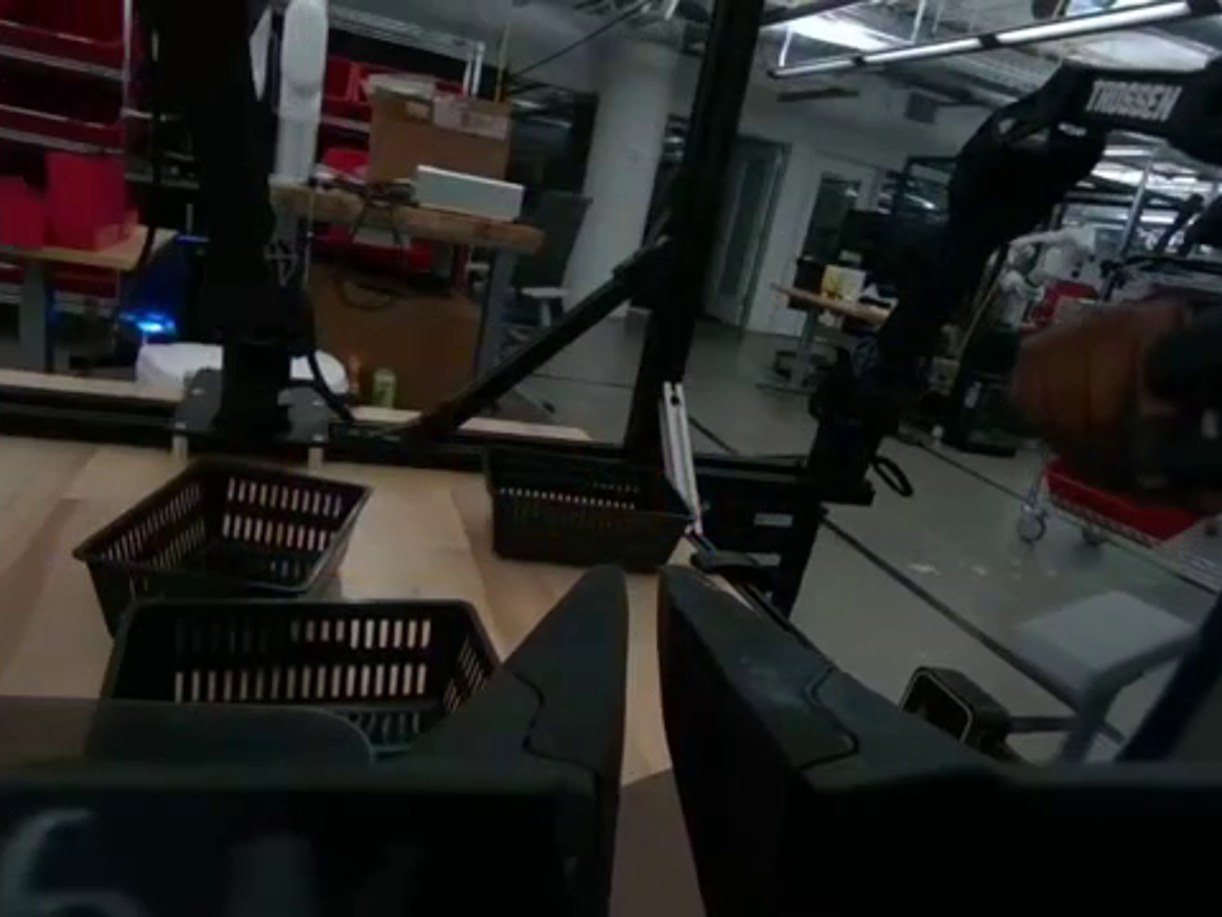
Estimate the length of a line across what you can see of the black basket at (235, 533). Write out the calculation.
Actual span ≈ 16.4 cm
Edges: (83, 560), (361, 507)
Apparent span = √((361 − 83)² + (560 − 507)²) = 283 px
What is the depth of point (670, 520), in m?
0.631
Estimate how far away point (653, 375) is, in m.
0.777
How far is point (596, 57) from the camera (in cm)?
408.5
